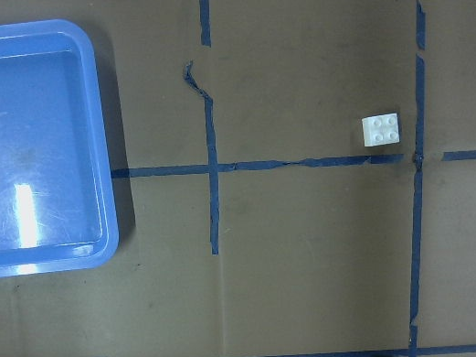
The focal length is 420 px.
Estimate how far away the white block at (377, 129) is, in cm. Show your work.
Physical size: about 3.5 cm
Endpoints: (364, 131), (397, 128)
Size in the image = sqrt((397 - 364)^2 + (131 - 128)^2) = 33 px
Distance from the camera = focal length * physical size / size in the image = 420 * 3.5 / 33 = 44.5 cm
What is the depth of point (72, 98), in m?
0.473
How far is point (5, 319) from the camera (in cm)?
51.3
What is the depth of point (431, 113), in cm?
47.9
